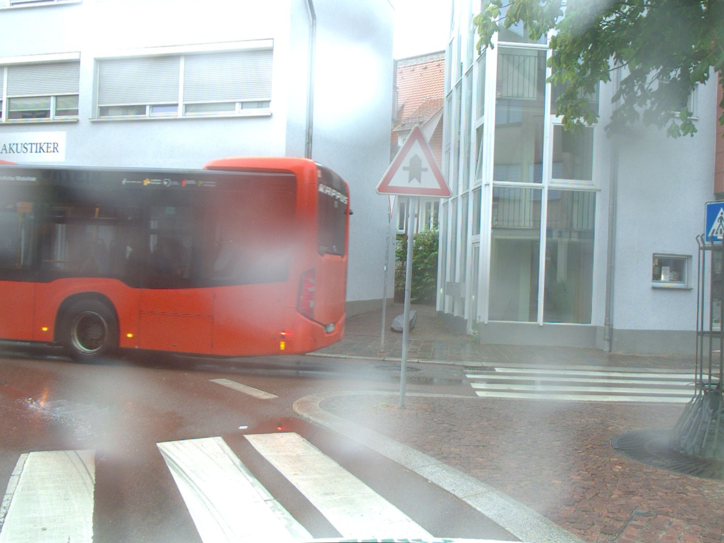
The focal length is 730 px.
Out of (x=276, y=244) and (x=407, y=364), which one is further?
(x=407, y=364)

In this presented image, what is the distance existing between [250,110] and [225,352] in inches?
294

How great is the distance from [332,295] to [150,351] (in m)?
2.87

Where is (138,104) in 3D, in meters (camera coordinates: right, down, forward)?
(-5.24, -3.74, 17.09)

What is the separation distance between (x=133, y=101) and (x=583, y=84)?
12.5m

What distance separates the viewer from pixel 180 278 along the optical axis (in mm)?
12797

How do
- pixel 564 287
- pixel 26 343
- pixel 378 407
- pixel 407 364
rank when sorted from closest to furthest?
1. pixel 378 407
2. pixel 26 343
3. pixel 407 364
4. pixel 564 287

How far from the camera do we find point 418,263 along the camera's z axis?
86.7 feet

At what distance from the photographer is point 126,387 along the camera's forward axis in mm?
9037

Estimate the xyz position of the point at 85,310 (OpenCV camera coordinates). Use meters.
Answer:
(-4.12, 0.55, 10.86)

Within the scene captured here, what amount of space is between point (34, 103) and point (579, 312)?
1432cm

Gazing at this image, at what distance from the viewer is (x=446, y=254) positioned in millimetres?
21133

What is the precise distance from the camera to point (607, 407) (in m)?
8.37

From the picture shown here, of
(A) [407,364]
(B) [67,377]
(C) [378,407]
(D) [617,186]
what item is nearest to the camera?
(C) [378,407]

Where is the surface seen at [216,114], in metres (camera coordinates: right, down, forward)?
(-3.30, -3.39, 16.49)

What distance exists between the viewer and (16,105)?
18.1 metres

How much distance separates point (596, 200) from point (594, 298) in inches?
83.4

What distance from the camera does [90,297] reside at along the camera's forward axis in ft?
35.3

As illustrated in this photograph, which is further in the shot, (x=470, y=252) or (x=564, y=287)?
(x=564, y=287)

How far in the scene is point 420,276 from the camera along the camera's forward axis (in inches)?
1046

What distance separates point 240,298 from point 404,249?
16.8 m

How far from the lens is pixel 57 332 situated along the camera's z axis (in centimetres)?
1088

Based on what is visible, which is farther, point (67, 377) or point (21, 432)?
point (21, 432)
